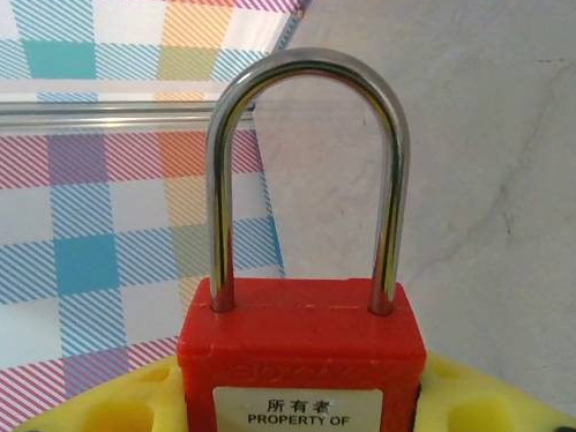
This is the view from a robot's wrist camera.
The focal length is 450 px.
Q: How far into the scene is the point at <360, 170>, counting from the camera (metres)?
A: ~0.495 meters
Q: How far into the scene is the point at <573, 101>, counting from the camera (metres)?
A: ~0.269 meters
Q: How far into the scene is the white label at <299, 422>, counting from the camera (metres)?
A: ~0.074 meters
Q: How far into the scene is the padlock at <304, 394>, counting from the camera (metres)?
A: ~0.073 meters
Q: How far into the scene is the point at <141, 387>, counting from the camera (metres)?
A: ~0.075 meters
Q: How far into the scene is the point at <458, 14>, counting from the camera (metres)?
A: ~0.344 meters
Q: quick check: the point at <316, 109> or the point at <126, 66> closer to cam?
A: The point at <316, 109>
